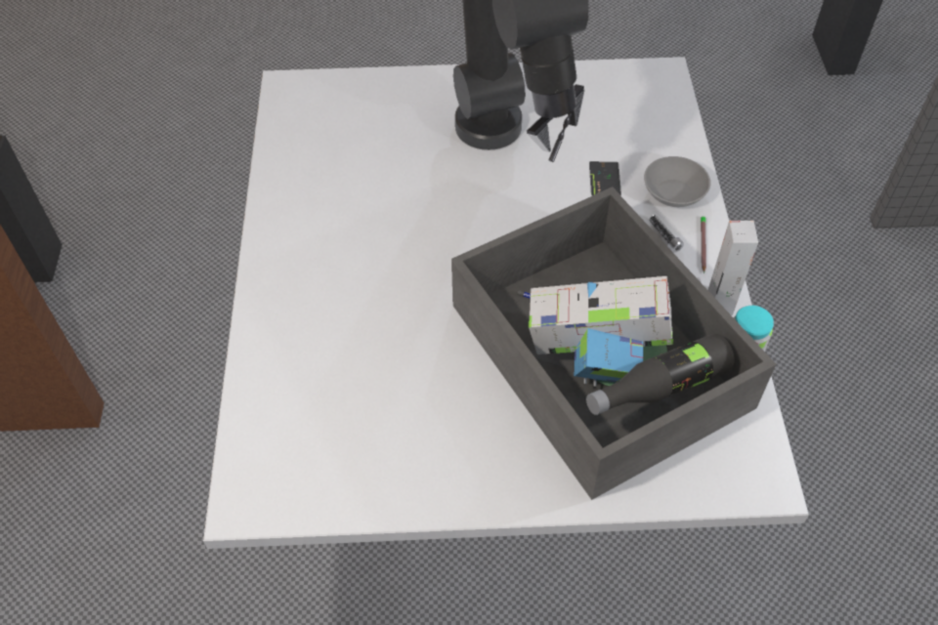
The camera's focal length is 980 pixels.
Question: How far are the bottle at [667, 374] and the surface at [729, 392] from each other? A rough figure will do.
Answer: 0.1 m

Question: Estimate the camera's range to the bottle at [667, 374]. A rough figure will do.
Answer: 1.4 m

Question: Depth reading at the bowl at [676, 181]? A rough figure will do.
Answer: 1.8 m

